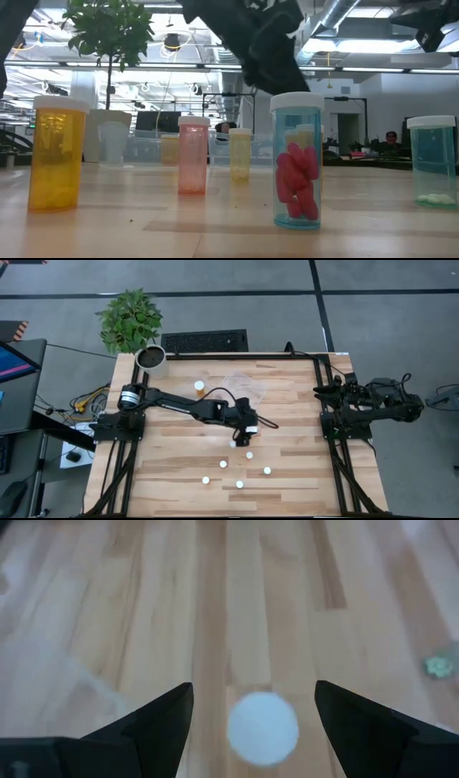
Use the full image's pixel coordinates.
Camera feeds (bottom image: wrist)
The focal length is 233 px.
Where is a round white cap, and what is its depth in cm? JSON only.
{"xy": [263, 728], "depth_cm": 14.5}
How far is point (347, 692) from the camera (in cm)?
8.9
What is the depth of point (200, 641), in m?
0.25
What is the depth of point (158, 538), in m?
0.32
